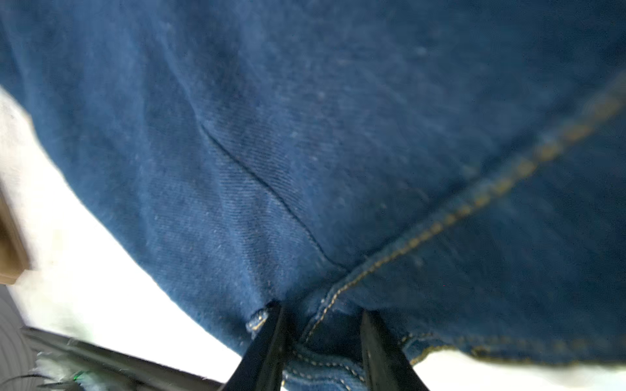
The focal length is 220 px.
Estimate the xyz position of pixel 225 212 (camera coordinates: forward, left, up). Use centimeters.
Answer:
(9.7, 4.0, -0.7)

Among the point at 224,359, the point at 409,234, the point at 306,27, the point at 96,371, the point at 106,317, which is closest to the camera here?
the point at 306,27

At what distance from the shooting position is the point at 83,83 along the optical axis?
10.3cm

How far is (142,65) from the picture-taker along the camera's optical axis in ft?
0.279

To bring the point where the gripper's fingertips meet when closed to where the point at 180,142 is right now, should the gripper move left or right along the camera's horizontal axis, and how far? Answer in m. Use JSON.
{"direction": "left", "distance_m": 0.055}

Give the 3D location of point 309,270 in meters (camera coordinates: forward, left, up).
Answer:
(0.098, 0.002, -0.032)

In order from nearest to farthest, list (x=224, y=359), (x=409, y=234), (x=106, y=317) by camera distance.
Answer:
1. (x=409, y=234)
2. (x=224, y=359)
3. (x=106, y=317)

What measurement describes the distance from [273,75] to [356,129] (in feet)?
0.098

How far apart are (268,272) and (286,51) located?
0.085 metres

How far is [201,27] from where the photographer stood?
0.226 ft

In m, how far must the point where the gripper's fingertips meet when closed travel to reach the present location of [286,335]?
0.019

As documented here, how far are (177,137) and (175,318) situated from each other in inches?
5.55

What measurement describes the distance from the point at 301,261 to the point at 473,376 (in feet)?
0.270

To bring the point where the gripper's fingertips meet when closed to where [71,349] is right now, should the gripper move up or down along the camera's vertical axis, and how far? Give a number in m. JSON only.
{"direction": "down", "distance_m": 0.126}

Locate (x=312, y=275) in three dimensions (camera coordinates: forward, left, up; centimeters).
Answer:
(9.8, 0.1, -3.4)

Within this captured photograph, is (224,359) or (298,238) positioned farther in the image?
(224,359)

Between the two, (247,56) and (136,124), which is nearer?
(247,56)

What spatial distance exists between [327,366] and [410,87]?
11.0 centimetres

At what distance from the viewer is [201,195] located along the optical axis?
0.318 ft

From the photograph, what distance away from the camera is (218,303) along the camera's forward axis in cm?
12.0

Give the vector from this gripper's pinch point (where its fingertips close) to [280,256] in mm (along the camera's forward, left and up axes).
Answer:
(7, 17, 24)

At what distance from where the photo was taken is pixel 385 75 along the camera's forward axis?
0.199ft

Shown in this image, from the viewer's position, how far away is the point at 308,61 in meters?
0.063

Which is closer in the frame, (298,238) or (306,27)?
(306,27)

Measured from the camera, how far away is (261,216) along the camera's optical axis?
9.7cm

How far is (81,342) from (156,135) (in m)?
0.324

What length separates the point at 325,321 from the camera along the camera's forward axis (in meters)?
0.098
